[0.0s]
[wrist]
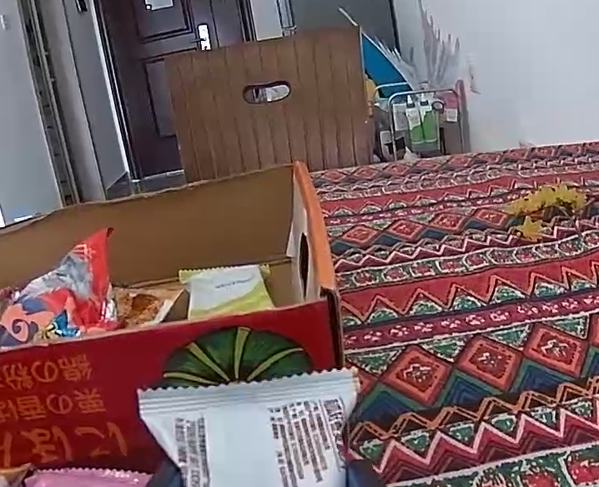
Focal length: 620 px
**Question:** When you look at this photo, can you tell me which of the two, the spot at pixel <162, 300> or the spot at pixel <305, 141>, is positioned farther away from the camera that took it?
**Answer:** The spot at pixel <305, 141>

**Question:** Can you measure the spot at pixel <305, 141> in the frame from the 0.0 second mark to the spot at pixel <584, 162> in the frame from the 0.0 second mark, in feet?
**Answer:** 2.2 feet

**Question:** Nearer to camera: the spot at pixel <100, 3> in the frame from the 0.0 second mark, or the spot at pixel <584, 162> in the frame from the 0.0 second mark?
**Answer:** The spot at pixel <584, 162> in the frame from the 0.0 second mark

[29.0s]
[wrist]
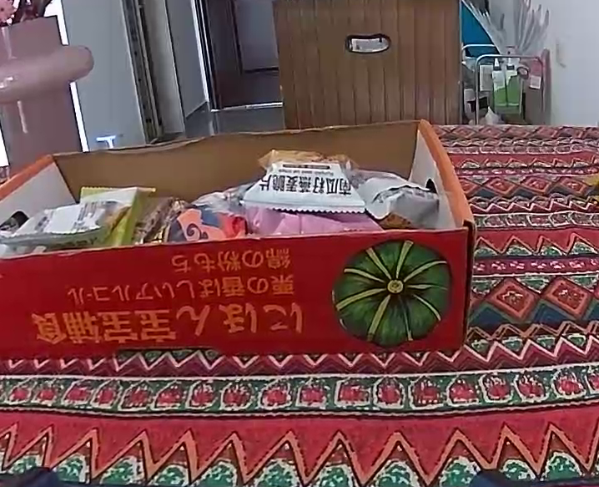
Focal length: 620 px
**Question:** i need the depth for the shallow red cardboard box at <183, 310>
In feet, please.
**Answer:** 1.0 feet

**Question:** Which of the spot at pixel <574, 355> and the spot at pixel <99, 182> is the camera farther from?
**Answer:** The spot at pixel <99, 182>

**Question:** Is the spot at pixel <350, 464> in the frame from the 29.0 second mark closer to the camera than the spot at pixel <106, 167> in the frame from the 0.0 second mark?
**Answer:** Yes

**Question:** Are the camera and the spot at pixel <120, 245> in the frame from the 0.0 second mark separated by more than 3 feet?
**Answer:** No

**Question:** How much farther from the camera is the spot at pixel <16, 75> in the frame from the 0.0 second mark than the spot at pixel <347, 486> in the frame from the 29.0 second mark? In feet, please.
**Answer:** 9.3 feet

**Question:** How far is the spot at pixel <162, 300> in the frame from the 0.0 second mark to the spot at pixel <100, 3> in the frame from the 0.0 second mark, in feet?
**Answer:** 15.2 feet

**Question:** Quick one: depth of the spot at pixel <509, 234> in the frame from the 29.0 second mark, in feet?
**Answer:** 1.5 feet

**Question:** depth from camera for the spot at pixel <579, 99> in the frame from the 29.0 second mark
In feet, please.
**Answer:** 5.5 feet

